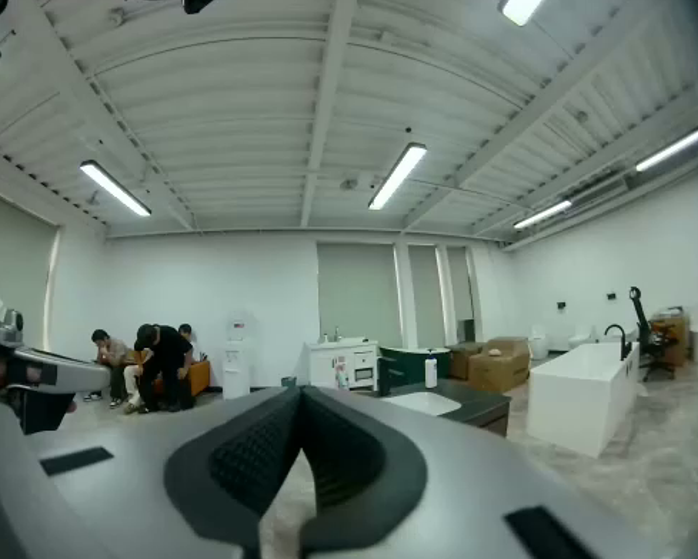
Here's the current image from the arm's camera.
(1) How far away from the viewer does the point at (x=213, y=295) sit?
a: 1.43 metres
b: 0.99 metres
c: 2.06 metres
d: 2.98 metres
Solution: d: 2.98 metres
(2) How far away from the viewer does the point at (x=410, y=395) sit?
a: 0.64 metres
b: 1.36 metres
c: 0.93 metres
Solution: c: 0.93 metres
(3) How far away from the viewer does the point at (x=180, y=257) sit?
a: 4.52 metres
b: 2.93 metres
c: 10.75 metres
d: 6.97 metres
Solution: b: 2.93 metres
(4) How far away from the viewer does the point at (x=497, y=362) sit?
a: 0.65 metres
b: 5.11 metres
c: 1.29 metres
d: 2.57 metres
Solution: d: 2.57 metres
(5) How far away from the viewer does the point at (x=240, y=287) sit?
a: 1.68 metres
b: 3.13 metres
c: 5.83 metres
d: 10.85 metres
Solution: b: 3.13 metres
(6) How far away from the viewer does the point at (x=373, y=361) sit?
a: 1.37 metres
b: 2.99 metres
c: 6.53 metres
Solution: b: 2.99 metres
